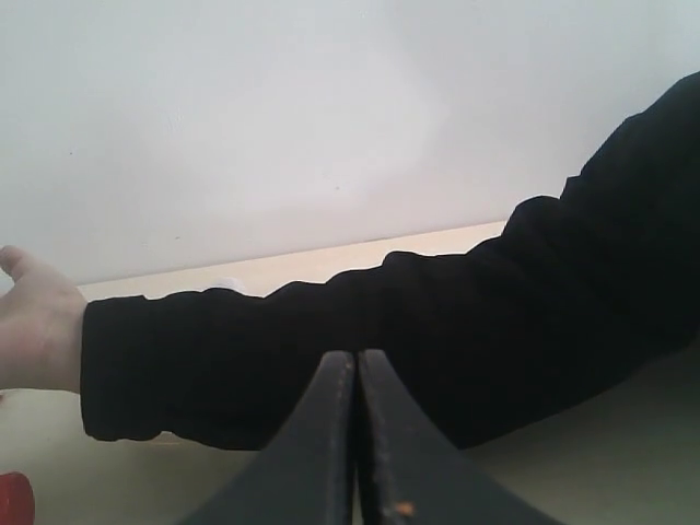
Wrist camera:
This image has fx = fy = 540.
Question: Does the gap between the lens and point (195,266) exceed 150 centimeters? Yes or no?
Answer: No

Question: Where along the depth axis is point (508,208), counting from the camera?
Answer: 70.7 centimeters

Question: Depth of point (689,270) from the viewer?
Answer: 27.6 centimeters

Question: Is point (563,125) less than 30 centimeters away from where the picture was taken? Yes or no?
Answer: No

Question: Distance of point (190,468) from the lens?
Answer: 38.7 centimeters

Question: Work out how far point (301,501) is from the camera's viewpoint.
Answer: 6.4 centimeters

